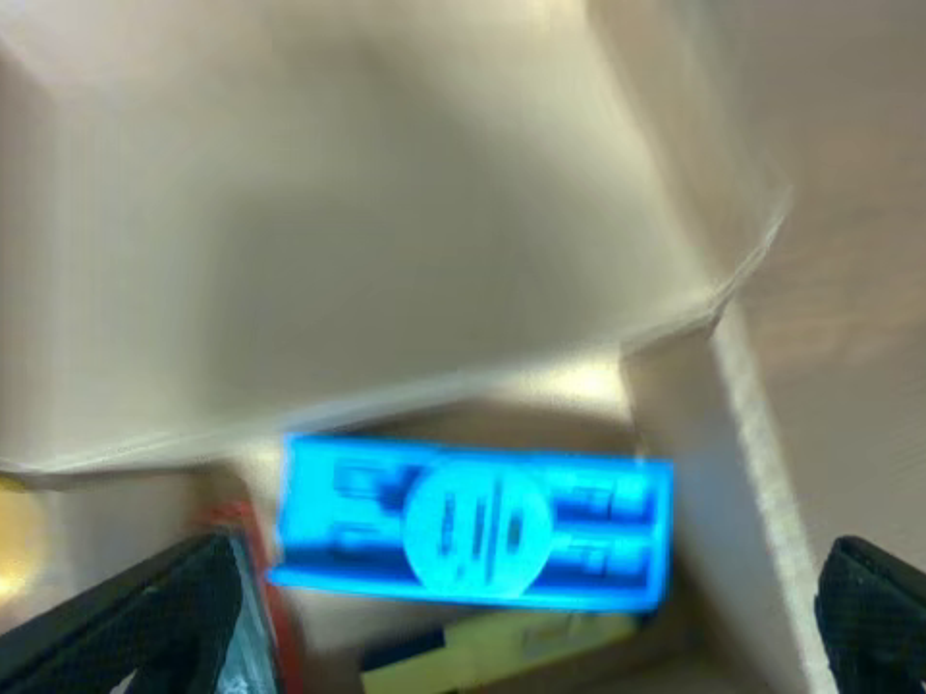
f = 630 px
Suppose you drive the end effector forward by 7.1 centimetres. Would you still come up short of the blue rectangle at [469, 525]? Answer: yes
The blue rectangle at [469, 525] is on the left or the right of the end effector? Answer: left
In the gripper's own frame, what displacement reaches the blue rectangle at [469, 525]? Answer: left: 1.9 centimetres, down: 8.7 centimetres, forward: 10.6 centimetres
